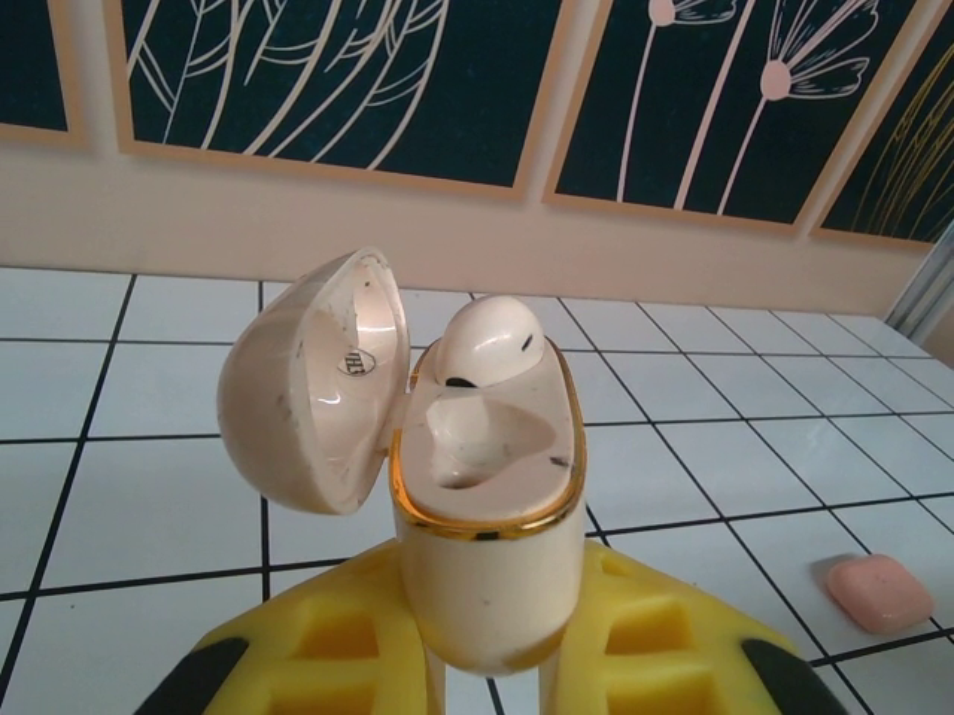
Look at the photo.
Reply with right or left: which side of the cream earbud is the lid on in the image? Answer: Left.
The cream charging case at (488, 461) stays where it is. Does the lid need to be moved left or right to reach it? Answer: Right.
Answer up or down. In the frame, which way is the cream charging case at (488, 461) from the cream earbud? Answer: Down.
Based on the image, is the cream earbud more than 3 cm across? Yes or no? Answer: No.
